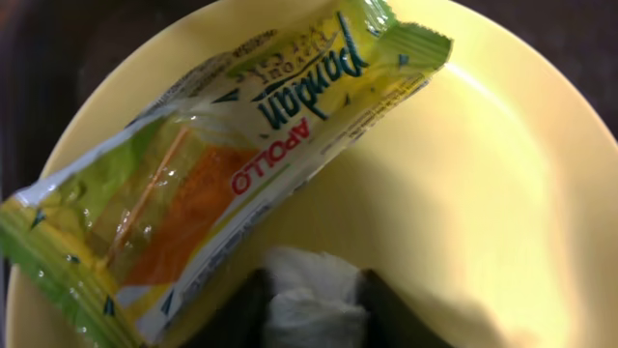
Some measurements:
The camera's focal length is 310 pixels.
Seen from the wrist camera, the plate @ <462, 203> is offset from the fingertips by 6 centimetres to the right.
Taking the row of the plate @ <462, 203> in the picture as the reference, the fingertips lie below it.
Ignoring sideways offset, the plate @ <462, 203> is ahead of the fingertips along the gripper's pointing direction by 3 centimetres.
